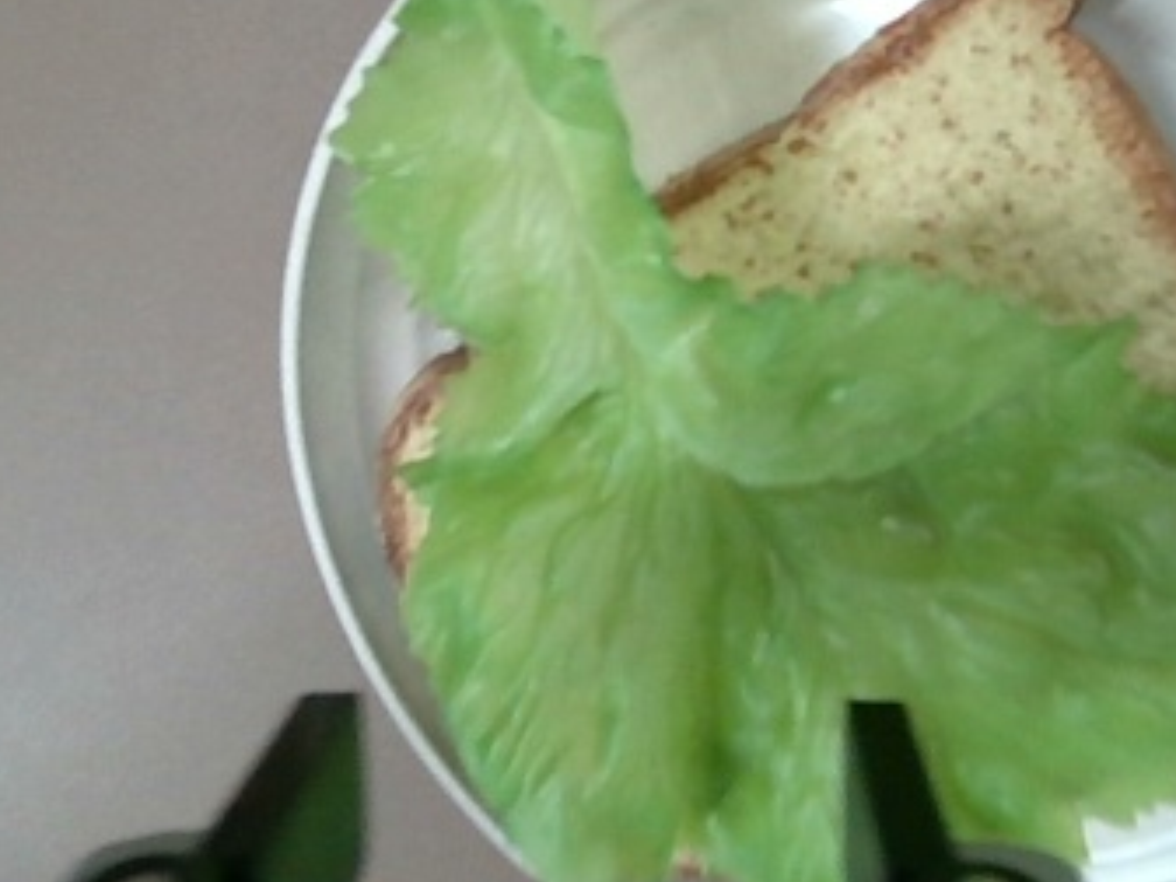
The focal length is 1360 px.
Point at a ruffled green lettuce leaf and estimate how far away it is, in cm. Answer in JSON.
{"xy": [761, 516], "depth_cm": 18.1}
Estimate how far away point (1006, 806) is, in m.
0.18
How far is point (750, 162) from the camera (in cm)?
18.6
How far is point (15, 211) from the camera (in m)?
0.27
